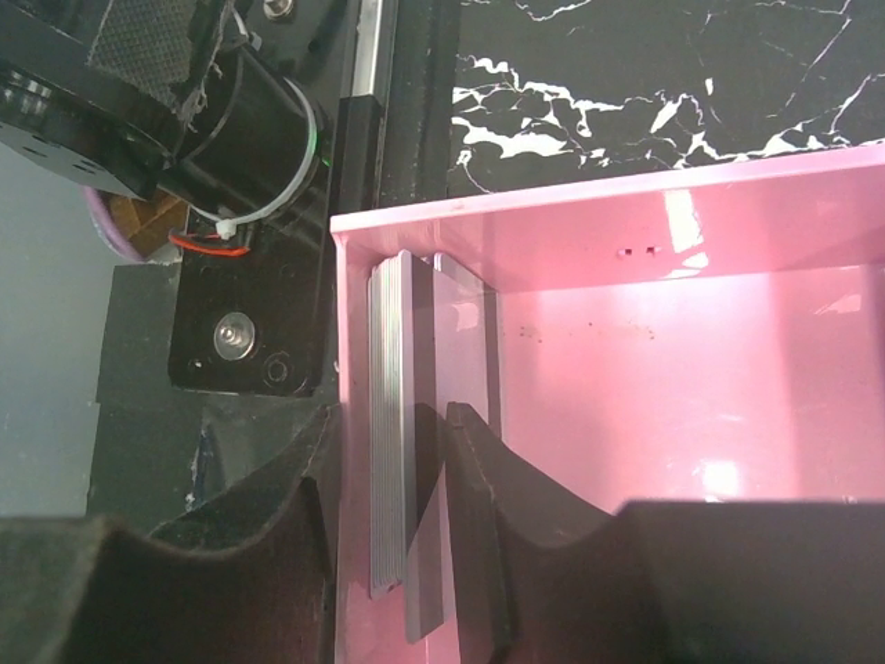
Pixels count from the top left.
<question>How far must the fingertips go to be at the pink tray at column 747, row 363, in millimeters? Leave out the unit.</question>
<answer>116</answer>
